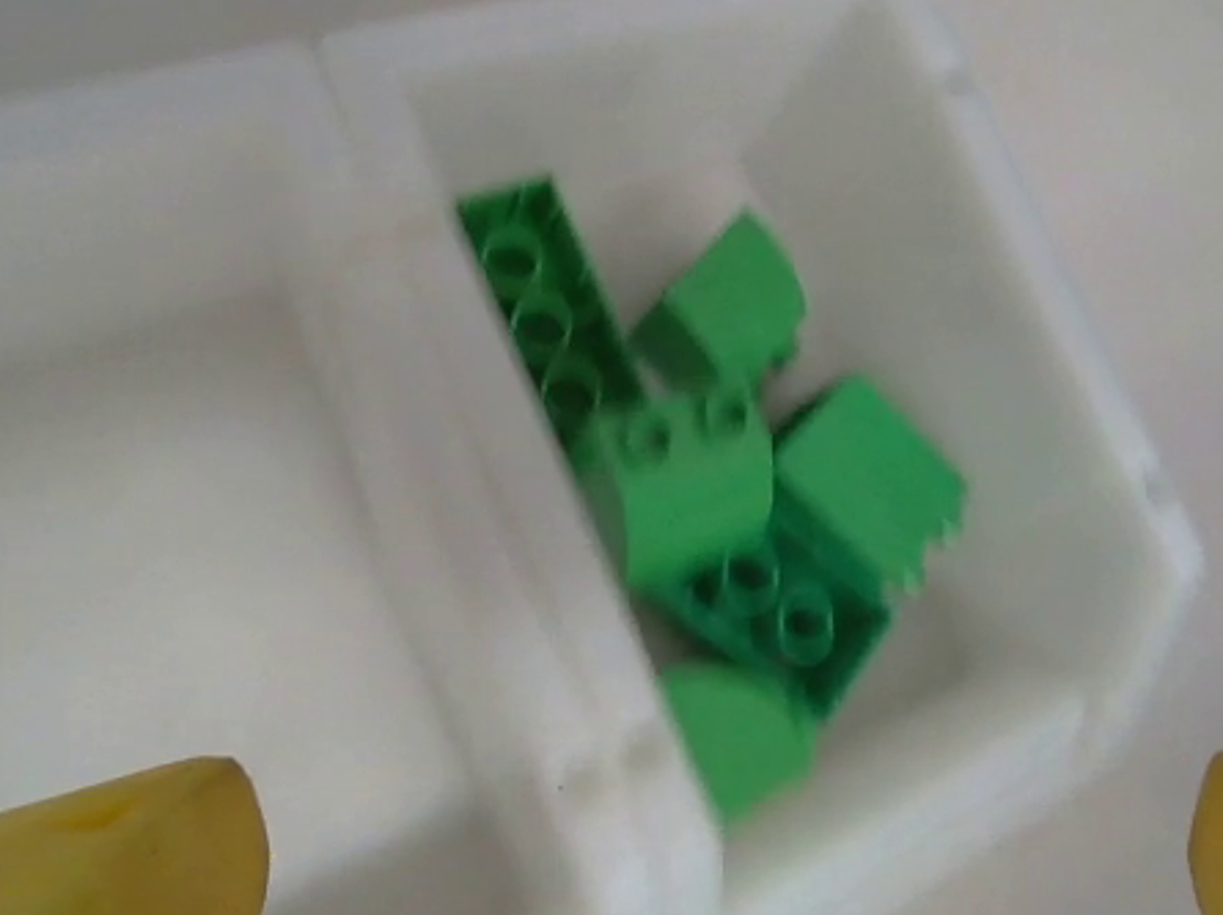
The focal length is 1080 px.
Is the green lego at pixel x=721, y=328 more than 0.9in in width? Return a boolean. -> True
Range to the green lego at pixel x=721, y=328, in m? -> Approx. 0.23m.
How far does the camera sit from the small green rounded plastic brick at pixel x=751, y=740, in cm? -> Approx. 21cm.
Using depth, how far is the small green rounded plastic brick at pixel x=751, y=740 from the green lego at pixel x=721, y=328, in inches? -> Approx. 3in.
